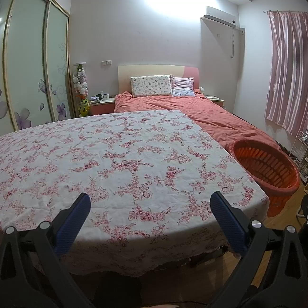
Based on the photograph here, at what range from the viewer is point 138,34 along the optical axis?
1.845 metres

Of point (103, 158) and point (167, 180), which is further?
point (103, 158)

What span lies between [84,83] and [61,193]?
7.698ft

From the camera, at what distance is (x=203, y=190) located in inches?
9.98

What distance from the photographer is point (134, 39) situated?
1.884 metres

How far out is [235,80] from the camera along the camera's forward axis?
2.595 m

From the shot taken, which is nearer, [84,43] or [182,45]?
[84,43]

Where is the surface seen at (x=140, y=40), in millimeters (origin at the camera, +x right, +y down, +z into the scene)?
(-216, -1927, 1917)

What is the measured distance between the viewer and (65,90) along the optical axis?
185.7cm

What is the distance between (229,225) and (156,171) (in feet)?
0.737

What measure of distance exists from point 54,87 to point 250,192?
2203 mm

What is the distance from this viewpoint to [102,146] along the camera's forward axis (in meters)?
0.377

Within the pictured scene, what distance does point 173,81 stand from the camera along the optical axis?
7.461 feet

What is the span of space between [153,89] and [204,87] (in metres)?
1.150

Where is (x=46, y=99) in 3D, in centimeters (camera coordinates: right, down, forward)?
(-131.6, -68.0, 134.2)

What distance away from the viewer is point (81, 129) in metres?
0.485

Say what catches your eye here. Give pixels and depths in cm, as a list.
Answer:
- floral tablecloth (109, 166): 30.8 cm

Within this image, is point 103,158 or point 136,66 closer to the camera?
point 103,158
